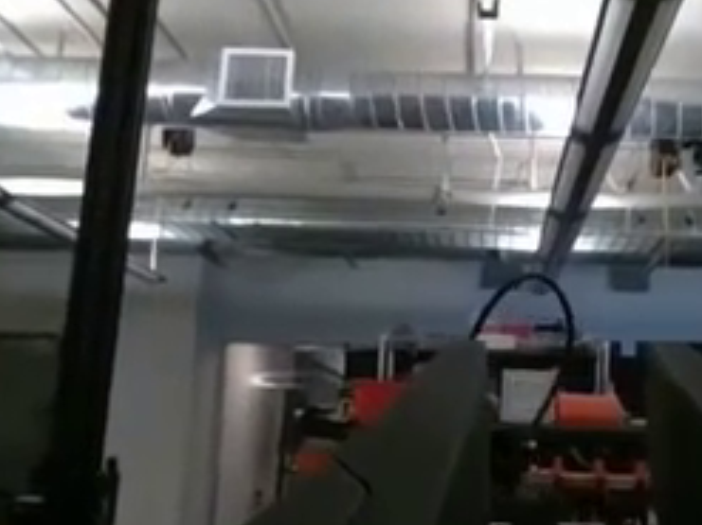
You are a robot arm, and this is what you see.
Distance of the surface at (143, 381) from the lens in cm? 534 centimeters
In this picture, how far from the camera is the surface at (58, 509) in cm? 78 centimeters
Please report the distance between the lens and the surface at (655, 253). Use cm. 478 centimeters
